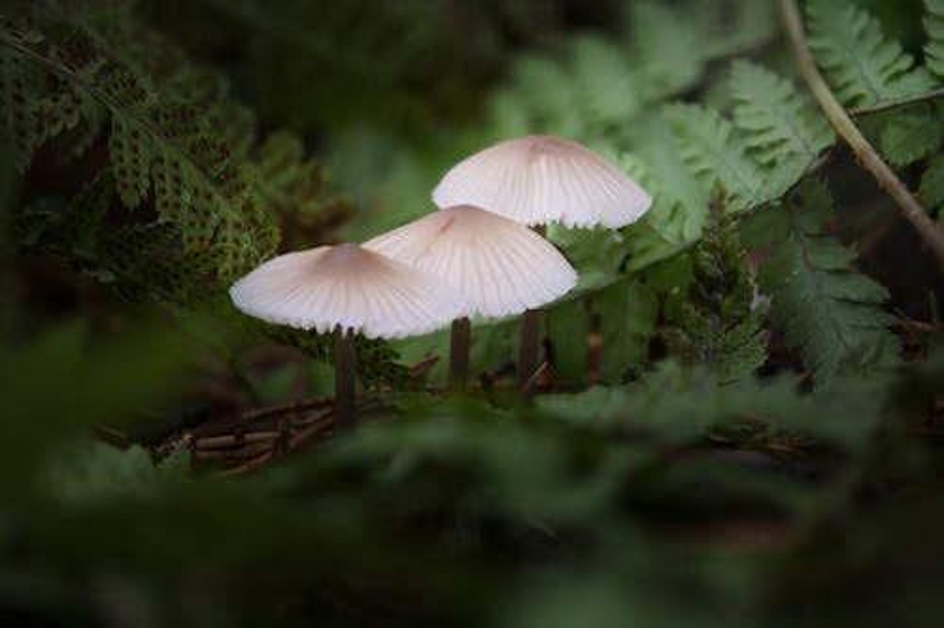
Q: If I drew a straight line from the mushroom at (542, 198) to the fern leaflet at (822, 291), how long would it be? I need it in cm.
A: 4.3 centimetres.
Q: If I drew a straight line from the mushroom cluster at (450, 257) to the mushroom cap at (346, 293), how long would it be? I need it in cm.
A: 1.8 centimetres.
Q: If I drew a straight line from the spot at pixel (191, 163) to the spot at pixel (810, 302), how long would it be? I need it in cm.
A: 9.4 centimetres.
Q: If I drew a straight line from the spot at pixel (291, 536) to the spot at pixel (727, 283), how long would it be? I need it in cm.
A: 8.7 centimetres.
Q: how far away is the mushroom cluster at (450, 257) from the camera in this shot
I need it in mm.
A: 188 millimetres.
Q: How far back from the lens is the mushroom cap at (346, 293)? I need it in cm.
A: 17.8 centimetres.
